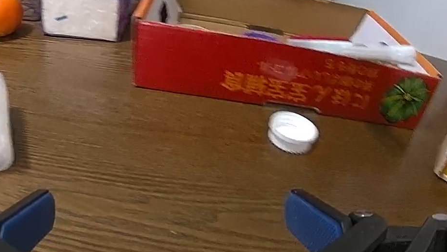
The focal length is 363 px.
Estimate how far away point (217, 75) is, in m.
0.34
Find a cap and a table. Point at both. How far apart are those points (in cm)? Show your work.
Cap: at (293, 131), depth ~ 29.7 cm
Table: at (153, 120), depth ~ 31.6 cm
Offset in the image plane ~ 12.0 cm
Depth offset = 31.6 - 29.7 = 1.9 cm
Straight-line distance = sqrt(offset in the image plane**2 + depth offset**2) = sqrt(12.0**2 + 1.9**2) = 12.1 cm
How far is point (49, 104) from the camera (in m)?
0.32
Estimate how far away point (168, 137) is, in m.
0.30
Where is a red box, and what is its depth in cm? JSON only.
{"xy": [269, 75], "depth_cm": 33.1}
